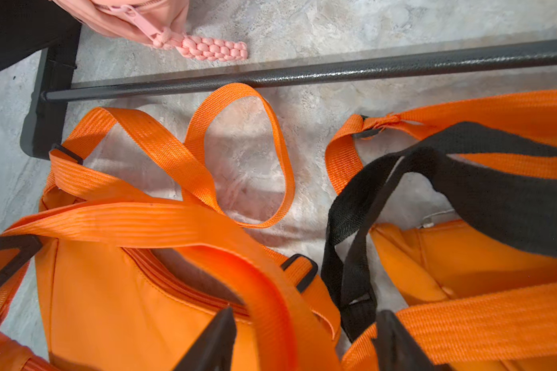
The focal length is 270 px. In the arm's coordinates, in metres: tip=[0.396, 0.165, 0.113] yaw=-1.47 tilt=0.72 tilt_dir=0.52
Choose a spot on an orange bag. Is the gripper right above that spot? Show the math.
Orange bag: at (551, 330)
Where the gripper would land: (352, 282)
Offset right in the picture ~ 0.093 m
Offset up in the picture ~ -0.010 m
Picture right, in the arm's axes = (cos(yaw), sin(yaw)) = (cos(-1.47), sin(-1.47)) = (0.101, -0.995)
Picture up, in the arm's axes = (-sin(yaw), cos(yaw)) = (0.995, 0.101)
Move = offset right * picture right + offset up * picture up = 0.093 * (0.101, -0.995) + (-0.010) * (0.995, 0.101) = (-0.001, -0.094) m
New position = tip + move = (0.396, 0.165) + (-0.001, -0.094) = (0.395, 0.071) m
Length of the move = sqrt((-0.001)**2 + (-0.094)**2) = 0.094 m
Lined up (within 0.02 m)? 0.094 >= 0.02, so no
